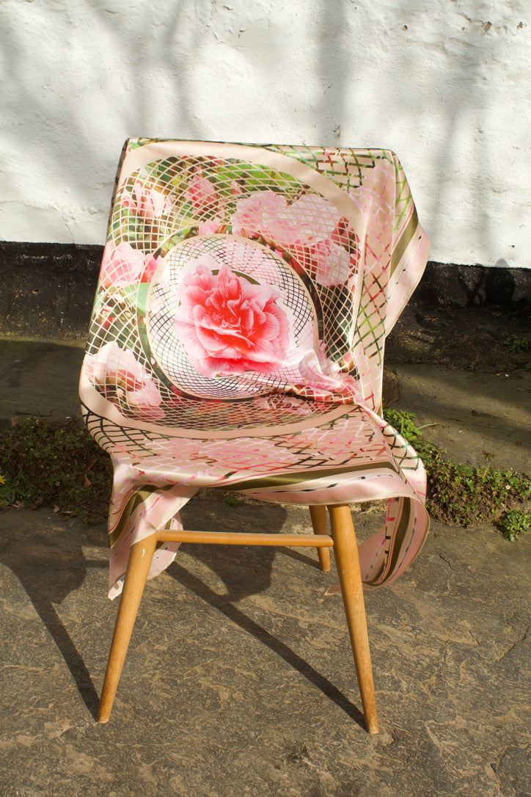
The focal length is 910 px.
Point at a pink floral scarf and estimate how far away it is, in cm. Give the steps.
Position in the image: (251, 337)
Edges: (251, 146), (258, 497)
Size in pixels = sqrt((258 - 251)**2 + (497 - 146)**2) = 351 px
True size ~ 57.0 cm
Distance from the camera = focal length * true size / size in pixels = 910 * 57.0 / 351 = 147.8 cm
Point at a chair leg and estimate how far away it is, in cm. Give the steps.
Position in the image: (353, 606)
Edges: (339, 506), (372, 732)
Size in pixels = sqrt((372 - 339)**2 + (732 - 506)**2) = 228 px
True size ~ 31.8 cm
Distance from the camera = focal length * true size / size in pixels = 910 * 31.8 / 228 = 126.9 cm
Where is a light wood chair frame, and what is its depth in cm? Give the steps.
Position in the image: (313, 539)
Edges: (119, 606), (361, 583)
Size in pixels = sqrt((361 - 119)**2 + (606 - 583)**2) = 243 px
True size ~ 33.7 cm
Distance from the camera = focal length * true size / size in pixels = 910 * 33.7 / 243 = 126.2 cm
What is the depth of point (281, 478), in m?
1.210
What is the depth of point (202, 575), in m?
1.628
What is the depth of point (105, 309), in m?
1.434
